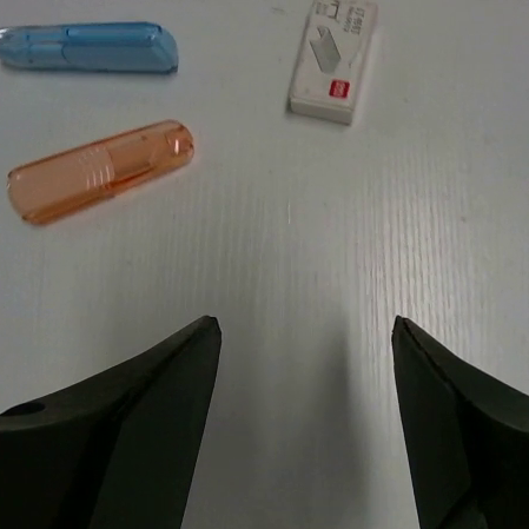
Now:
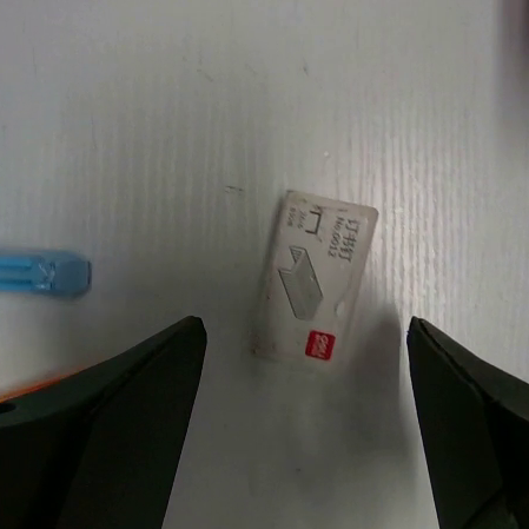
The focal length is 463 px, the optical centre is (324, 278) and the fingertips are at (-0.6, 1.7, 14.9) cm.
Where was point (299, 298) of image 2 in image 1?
[324, 59]
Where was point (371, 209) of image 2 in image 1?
[373, 4]
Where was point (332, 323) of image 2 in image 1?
[348, 75]
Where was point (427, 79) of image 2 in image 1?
out of view
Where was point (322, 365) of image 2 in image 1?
[341, 103]
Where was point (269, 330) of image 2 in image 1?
[303, 81]
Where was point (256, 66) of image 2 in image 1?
out of view
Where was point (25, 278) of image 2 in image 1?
[128, 56]
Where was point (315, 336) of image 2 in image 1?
[335, 83]
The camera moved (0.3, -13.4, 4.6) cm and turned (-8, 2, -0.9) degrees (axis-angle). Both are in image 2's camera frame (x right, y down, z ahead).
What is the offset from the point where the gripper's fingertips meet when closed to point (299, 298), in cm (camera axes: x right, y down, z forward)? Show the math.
In image 1: (324, 59)
Lens distortion: small
With the camera's turn undone = (324, 59) rotated by (8, -2, 0.9) degrees = (311, -27)
Parallax in y = -27 − 298 = -325 px
Pixels from centre = -27 − 278 = -305 px
Depth = (focal length × move down − pixels from centre × move ahead) ÷ parallax = (463 × (-13.4) − (-305) × 4.6) ÷ (-325) = (-6204.2 − (-1403)) ÷ (-325) = -4801.2 ÷ (-325) = 14.8 cm
Right of the camera = (x − centre x) × depth ÷ focal length = (299 − 324) × 14.8 ÷ 463 = -0.8 cm
Down from the camera = (y − centre y) × depth ÷ focal length = (298 − 278) × 14.8 ÷ 463 = 0.6 cm
Offset = (right, down, depth) − fingertips = (-0.8, 0.6, 14.8) − (-0.6, 1.7, 14.9) = (-0.2, -1.1, -0.1) cm
Between the fingers? maybe
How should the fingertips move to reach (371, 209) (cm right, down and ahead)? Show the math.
In image 1: (373, 4)
Lens distortion: small
With the camera's turn undone = (373, 4) rotated by (8, -2, 0.9) degrees = (366, -90)
Parallax in y = -90 − 209 = -299 px
Pixels from centre = -90 − 278 = -368 px
Depth = (focal length × move down − pixels from centre × move ahead) ÷ parallax = (463 × (-13.4) − (-368) × 4.6) ÷ (-299) = (-6204.2 − (-1692.8)) ÷ (-299) = -4511.4 ÷ (-299) = 15.1 cm
Right of the camera = (x − centre x) × depth ÷ focal length = (371 − 324) × 15.1 ÷ 463 = 1.5 cm
Down from the camera = (y − centre y) × depth ÷ focal length = (209 − 278) × 15.1 ÷ 463 = -2.3 cm
Offset = (right, down, depth) − fingertips = (1.5, -2.3, 15.1) − (-0.6, 1.7, 14.9) = (2.1, -4.0, 0.2) cm
Between the fingers? no
